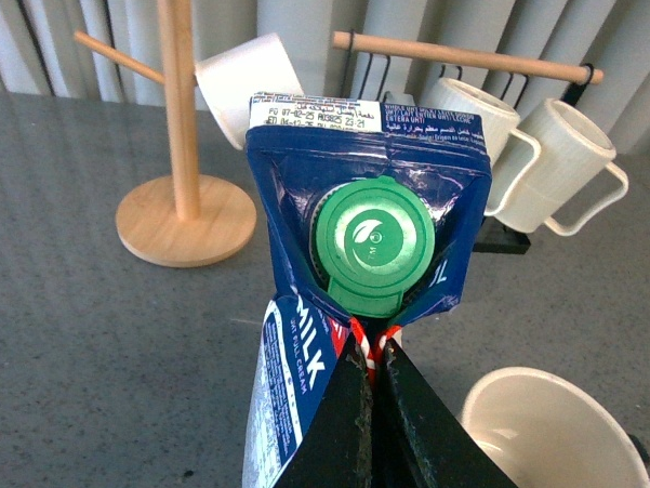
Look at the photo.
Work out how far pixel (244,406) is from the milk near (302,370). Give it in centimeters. Around 20.9cm, point to point.
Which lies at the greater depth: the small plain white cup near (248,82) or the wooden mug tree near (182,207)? It would be the wooden mug tree.
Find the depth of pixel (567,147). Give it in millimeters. The camera is 351mm from pixel (567,147).
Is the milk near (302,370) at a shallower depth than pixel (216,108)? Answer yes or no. yes
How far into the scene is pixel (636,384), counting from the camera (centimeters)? Pixel (636,384) sits about 36.5cm away.
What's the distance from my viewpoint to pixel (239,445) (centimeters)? The camera is 27.2cm from pixel (239,445).
